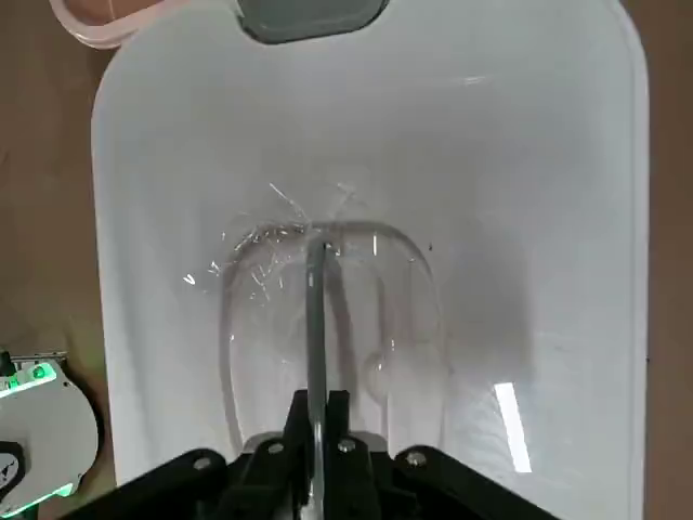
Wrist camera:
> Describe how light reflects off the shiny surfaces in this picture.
There are small bright glints near the middle and a bright white streak at the lower right.
> Tell me the distance from the viewpoint to the point @ (521, 270). Give it in m. A rough figure will do. Digits only.
0.18
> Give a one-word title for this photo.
Gripping
> Camera distance of the surface at (590, 327) (m)? A rough figure will do. Digits only.
0.18
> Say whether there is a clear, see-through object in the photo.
Yes, a clear, rounded object is in front of the gripper.
